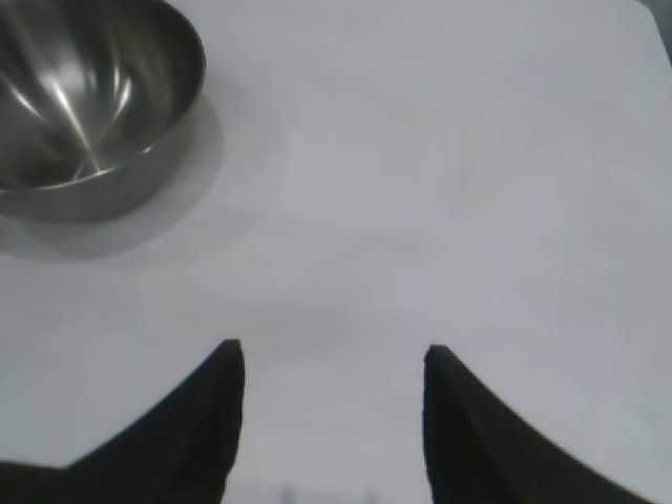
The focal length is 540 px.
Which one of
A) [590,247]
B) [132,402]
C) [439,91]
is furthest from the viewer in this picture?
[439,91]

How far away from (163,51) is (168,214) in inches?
4.60

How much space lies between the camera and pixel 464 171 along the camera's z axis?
379mm

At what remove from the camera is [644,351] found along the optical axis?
31.0cm

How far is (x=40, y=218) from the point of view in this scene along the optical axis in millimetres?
320

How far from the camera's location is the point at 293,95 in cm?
41.8

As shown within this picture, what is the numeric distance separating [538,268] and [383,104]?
0.170m

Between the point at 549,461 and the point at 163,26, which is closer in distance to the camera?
the point at 549,461

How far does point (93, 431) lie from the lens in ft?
0.920

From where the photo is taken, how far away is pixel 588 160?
0.387 metres

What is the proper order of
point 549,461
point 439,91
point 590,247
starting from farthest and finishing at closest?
point 439,91
point 590,247
point 549,461

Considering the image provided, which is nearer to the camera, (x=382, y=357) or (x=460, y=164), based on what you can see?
(x=382, y=357)

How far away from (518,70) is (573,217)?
0.477 ft

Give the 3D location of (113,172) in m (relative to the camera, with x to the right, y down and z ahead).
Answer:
(-0.121, -0.037, 0.292)

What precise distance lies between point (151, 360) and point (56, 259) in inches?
3.76

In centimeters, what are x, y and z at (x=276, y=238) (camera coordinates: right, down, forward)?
(-4.1, -0.1, 34.6)

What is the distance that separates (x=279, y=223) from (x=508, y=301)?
0.152 meters

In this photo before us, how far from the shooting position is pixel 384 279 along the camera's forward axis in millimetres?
332

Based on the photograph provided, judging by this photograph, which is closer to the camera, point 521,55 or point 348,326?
point 348,326

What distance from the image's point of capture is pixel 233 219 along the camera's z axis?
0.354 metres

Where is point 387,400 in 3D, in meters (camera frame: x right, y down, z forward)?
(0.026, 0.086, 0.291)

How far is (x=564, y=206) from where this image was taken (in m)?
0.365

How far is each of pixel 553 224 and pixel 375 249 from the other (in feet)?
0.394
